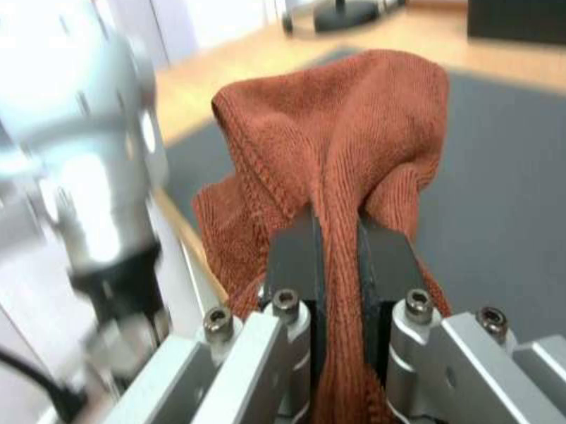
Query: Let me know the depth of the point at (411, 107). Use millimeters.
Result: 152 millimetres
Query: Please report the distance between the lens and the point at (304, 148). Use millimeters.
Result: 146 millimetres
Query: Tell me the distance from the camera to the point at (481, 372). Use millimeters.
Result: 61 millimetres
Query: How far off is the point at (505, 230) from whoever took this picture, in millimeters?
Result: 260 millimetres
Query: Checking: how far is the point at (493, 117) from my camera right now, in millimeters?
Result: 373 millimetres
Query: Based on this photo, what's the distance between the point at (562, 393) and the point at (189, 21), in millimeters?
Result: 1167 millimetres
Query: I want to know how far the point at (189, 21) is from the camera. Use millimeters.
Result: 1076 millimetres
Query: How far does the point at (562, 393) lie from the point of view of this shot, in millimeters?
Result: 62 millimetres
